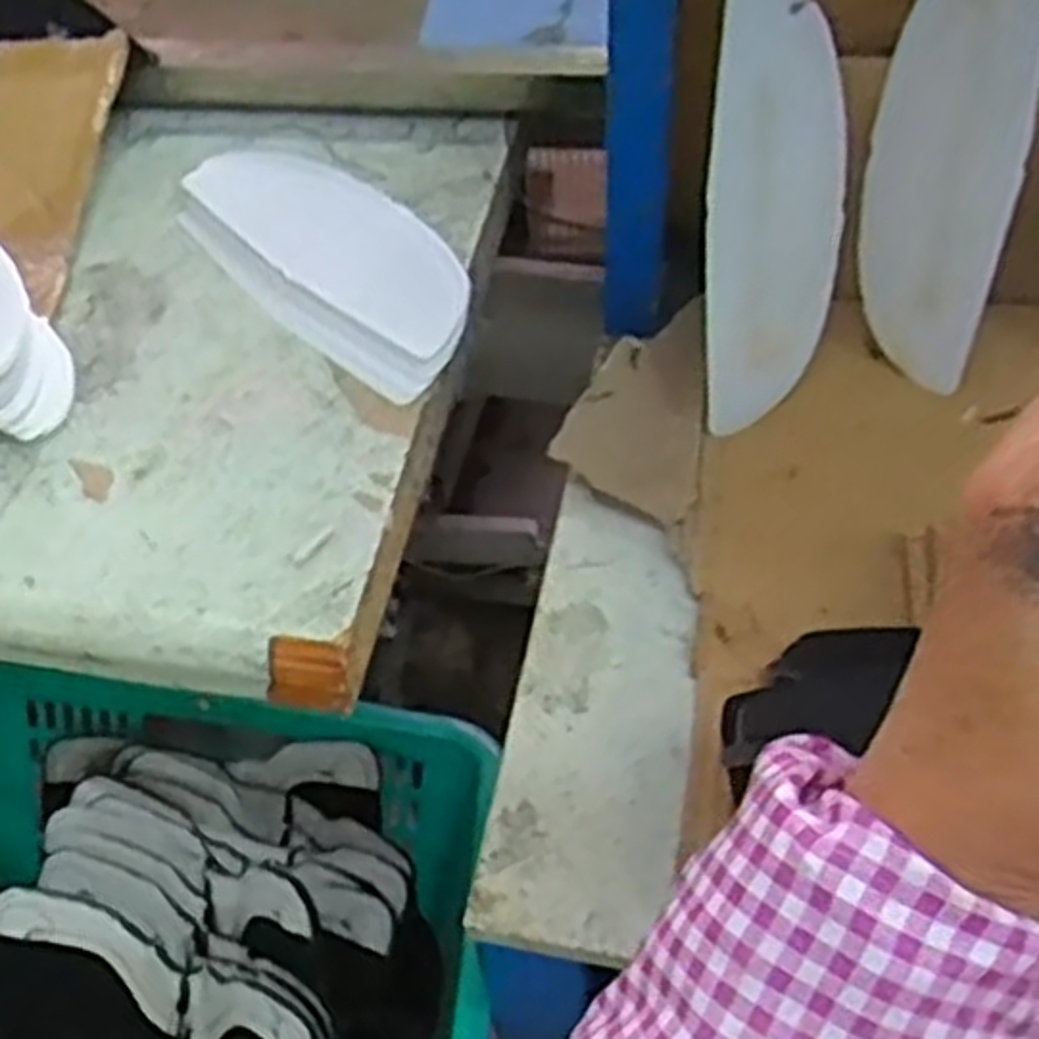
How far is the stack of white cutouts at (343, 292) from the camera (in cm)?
71.2
